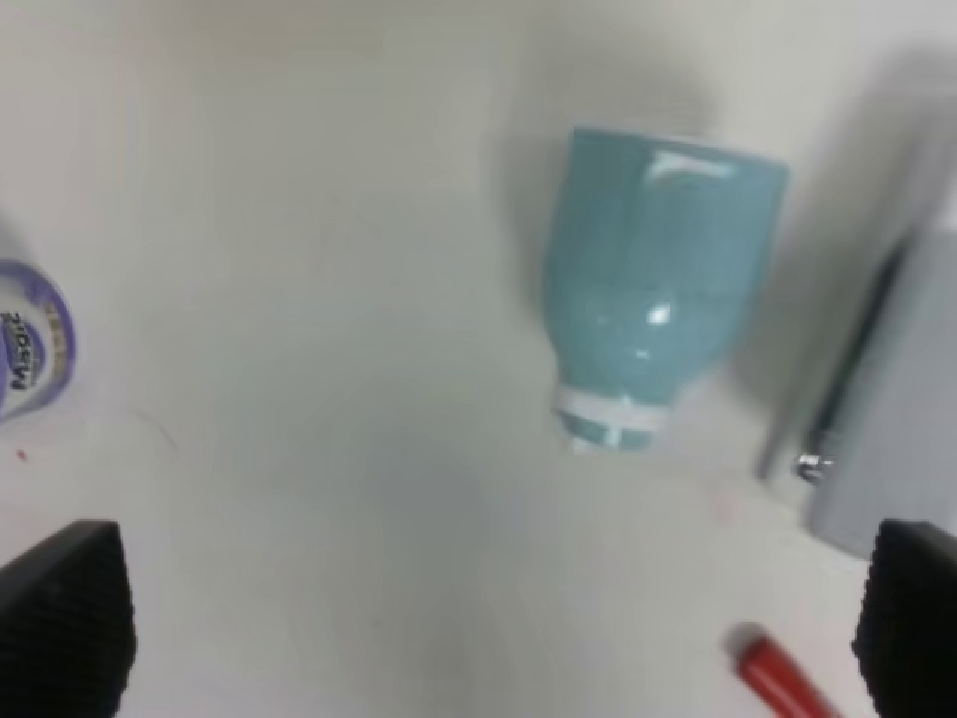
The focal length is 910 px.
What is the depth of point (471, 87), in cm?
30.4
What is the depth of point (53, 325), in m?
0.34
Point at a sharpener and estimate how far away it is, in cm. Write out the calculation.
Location: (654, 277)
Opposite edges: (542, 269), (743, 317)
Span in the image = √((743 - 542)² + (317 - 269)²) = 207 px
Actual span ≈ 5.3 cm
Depth = focal length × actual span / span in the image = 910 × 5.3 / 207 = 23.3 cm
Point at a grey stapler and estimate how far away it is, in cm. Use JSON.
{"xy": [899, 418], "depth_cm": 22.8}
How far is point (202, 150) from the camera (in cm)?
33.2
